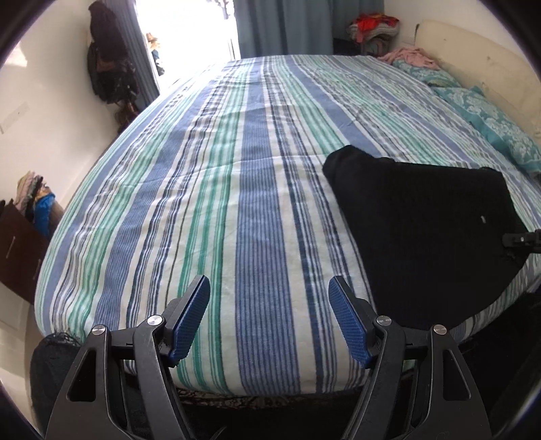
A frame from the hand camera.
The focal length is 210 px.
Query: Distance of the surface at (267,163) from camera < 0.5 m?
A. No B. Yes
Result: B. Yes
Query: How far into the scene is the surface at (331,395), counting from the camera?
A. 0.152 m B. 0.263 m
Result: A. 0.152 m
Query: What depth would a depth sensor at the camera report for the surface at (215,54)?
A. 1.052 m B. 4.266 m C. 8.590 m D. 2.119 m
Result: D. 2.119 m
Query: What distance is there between the surface at (215,54) and the surface at (377,325)?
A. 3.240 m B. 1.944 m
Result: A. 3.240 m
Query: does the camera sit more than 0.05 m from the surface at (377,325)
A. Yes B. No
Result: A. Yes
